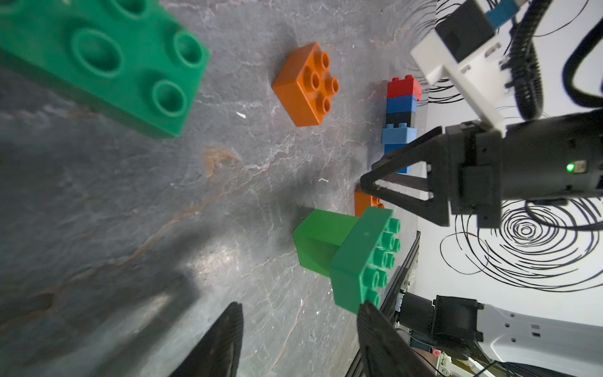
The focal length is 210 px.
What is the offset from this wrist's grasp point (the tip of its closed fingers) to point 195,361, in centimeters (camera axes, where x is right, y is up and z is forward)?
(-3.1, 0.3, -3.3)

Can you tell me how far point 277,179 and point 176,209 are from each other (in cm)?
6.1

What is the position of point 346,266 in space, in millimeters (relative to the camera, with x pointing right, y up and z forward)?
(25, -38, 114)

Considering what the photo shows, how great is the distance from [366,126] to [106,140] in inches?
9.11

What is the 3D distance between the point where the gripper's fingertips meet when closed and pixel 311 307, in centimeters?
10.1

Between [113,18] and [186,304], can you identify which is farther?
[186,304]

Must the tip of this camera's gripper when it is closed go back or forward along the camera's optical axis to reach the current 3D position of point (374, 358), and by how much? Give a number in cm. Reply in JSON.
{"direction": "back", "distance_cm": 1.8}

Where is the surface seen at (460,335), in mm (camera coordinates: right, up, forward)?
(268, -224, 349)

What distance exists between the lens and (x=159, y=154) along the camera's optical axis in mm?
81

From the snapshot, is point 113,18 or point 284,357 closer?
point 113,18

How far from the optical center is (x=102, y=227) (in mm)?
70

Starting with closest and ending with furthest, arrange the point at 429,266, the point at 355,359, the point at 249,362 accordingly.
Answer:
the point at 249,362
the point at 355,359
the point at 429,266

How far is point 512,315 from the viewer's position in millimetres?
331

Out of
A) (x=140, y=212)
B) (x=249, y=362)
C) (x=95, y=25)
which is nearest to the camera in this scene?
(x=95, y=25)

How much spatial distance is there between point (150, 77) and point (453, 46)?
0.630 ft

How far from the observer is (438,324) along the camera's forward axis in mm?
383

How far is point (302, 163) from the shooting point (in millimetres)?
155

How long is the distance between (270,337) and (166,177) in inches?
4.77

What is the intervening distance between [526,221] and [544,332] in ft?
1.134

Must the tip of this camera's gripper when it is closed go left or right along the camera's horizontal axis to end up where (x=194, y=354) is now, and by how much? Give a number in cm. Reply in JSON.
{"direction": "left", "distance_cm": 3.2}

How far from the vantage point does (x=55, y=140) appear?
60 millimetres

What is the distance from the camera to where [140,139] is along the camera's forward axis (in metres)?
0.076

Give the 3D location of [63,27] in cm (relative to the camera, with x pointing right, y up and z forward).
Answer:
(-5.2, 3.4, 4.7)

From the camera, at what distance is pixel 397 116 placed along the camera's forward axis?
28.7 cm

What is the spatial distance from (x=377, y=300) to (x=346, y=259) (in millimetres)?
29

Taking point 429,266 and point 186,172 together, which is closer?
point 186,172

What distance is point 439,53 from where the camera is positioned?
0.156 meters
